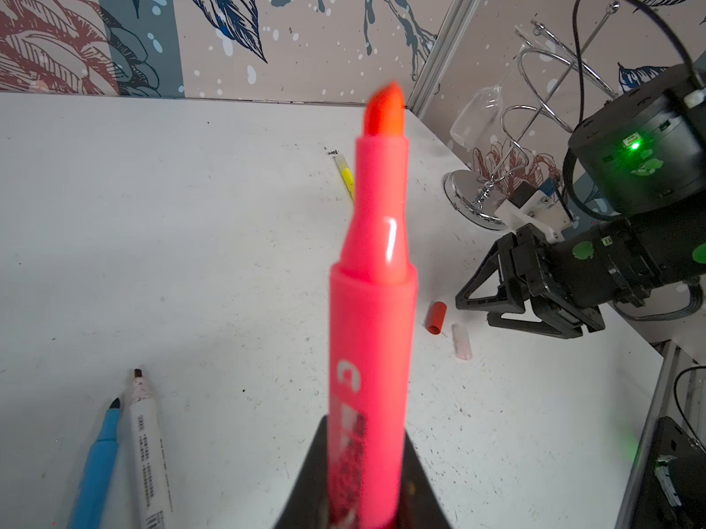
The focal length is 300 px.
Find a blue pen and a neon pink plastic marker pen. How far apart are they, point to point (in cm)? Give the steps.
Blue pen: at (88, 511), depth ~ 17.0 cm
Neon pink plastic marker pen: at (373, 274), depth ~ 4.8 cm
Gap across the image ~ 20.6 cm
Depth gap = 17.0 - 4.8 = 12.2 cm
Straight-line distance = sqrt(gap across the image**2 + depth gap**2) = sqrt(20.6**2 + 12.2**2) = 23.9 cm
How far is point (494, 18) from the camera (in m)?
0.63
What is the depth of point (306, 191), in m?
0.43
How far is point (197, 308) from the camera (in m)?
0.27
